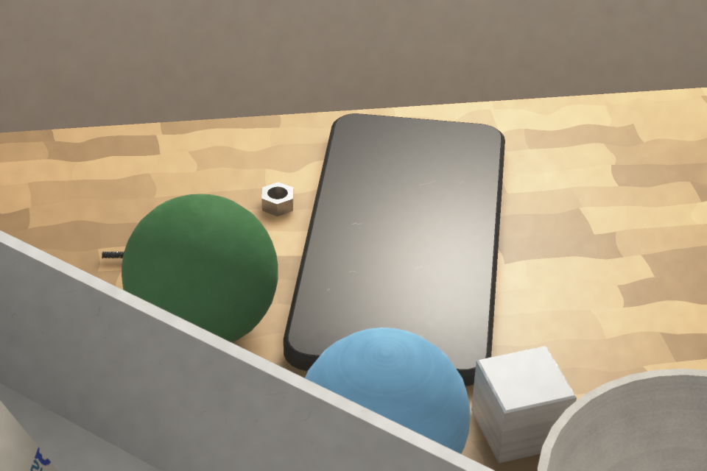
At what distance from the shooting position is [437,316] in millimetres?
537

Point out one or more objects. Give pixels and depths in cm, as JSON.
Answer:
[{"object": "ball", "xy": [203, 263], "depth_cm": 49.5}, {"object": "cube", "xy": [519, 401], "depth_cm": 47.9}]

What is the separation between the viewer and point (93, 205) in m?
0.597

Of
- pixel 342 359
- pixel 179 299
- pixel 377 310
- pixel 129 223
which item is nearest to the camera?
pixel 342 359

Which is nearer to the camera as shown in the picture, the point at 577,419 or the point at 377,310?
the point at 577,419

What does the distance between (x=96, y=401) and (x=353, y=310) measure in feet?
0.350

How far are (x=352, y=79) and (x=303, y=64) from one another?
0.037 metres

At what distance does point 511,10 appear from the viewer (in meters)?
0.963

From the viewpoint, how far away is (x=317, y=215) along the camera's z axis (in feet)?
1.910

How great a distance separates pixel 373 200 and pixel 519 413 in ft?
0.467

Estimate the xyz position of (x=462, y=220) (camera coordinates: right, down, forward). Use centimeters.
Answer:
(4.4, -0.6, 58.1)

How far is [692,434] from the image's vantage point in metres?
0.485

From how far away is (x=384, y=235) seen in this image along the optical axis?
1.879ft

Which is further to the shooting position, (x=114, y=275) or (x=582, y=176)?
(x=582, y=176)

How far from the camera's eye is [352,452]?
0.416 m

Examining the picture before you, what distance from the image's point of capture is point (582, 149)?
0.635 metres

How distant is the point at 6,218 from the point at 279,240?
0.371ft

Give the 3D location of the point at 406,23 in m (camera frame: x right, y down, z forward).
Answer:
(0.036, -0.142, 0.958)
